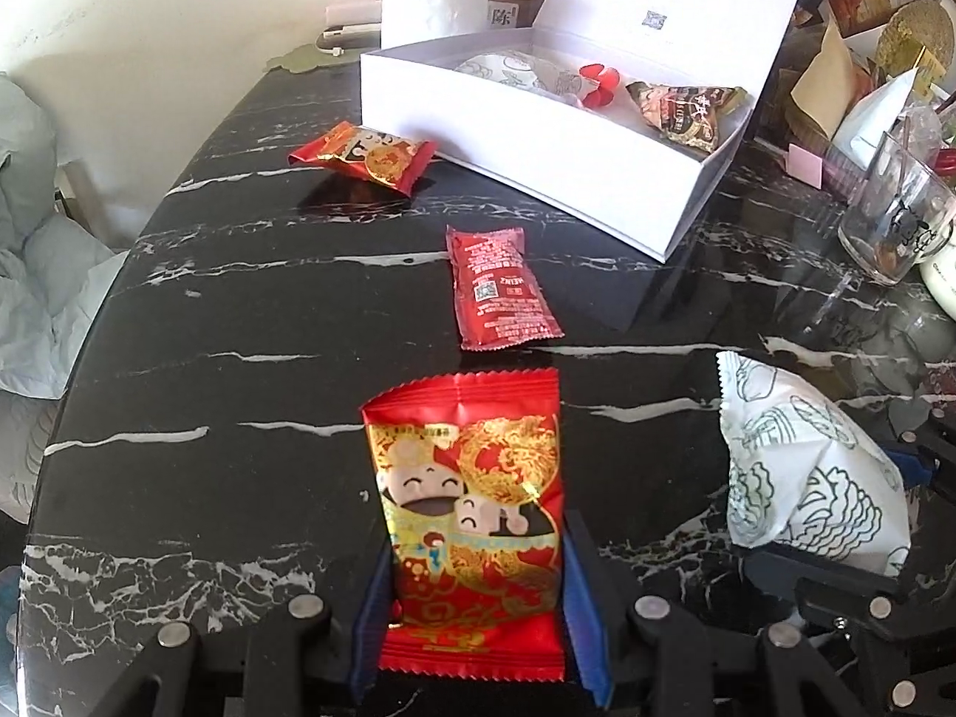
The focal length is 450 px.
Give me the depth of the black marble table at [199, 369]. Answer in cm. Roughly 15.4 cm.
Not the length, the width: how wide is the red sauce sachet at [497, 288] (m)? 0.035 m, roughly.
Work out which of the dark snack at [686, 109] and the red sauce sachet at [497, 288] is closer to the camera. The red sauce sachet, I think.
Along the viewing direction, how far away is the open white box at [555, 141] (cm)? Around 20.2 cm.
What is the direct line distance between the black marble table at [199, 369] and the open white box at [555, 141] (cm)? I get 19.6 cm.
